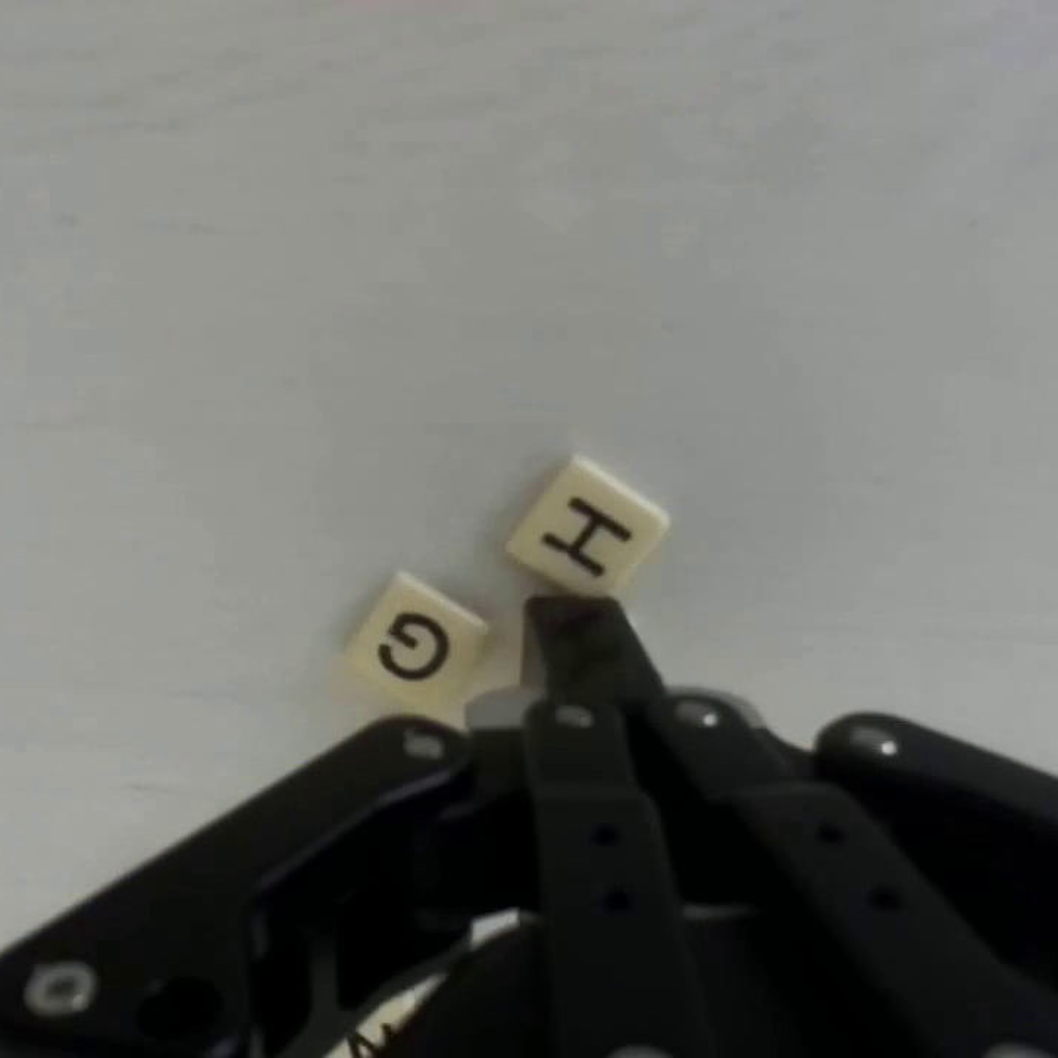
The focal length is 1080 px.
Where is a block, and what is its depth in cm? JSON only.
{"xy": [591, 531], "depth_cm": 16.9}
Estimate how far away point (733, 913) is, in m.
0.099
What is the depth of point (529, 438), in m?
0.165
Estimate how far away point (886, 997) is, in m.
0.077
